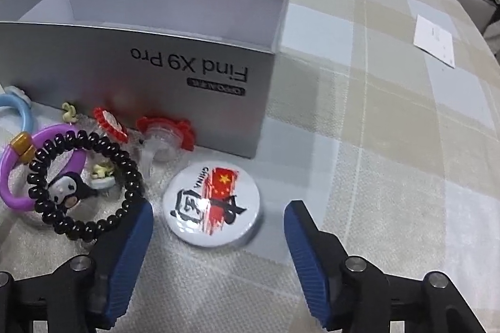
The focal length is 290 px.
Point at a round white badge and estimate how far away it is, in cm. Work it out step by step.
Location: (210, 202)
Edge pixels: (164, 209), (259, 198)
Apparent size = √((259 − 164)² + (209 − 198)²) = 96 px
Real size ≈ 4.2 cm
Distance = focal length × real size / apparent size = 290 × 4.2 / 96 = 12.7 cm
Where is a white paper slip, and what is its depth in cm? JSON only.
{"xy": [430, 38], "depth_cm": 24.0}
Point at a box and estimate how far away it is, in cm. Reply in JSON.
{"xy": [178, 36], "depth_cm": 10.1}
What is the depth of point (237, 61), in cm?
10.2
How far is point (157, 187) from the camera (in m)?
0.13
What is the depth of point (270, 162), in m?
0.14
